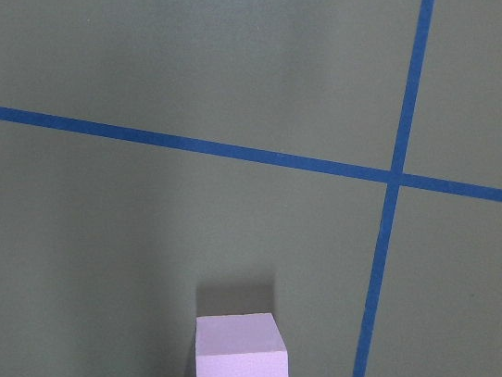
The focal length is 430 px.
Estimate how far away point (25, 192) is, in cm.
33.5
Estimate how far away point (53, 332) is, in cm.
34.0
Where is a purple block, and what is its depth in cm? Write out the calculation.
Pixel: (239, 348)
Edge pixels: (195, 347), (284, 347)
Span in the image = 284 - 195 = 89 px
Physical span ~ 6.1 cm
Distance = focal length * physical span / span in the image = 430 * 6.1 / 89 = 29.5 cm
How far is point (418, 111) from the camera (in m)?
0.342
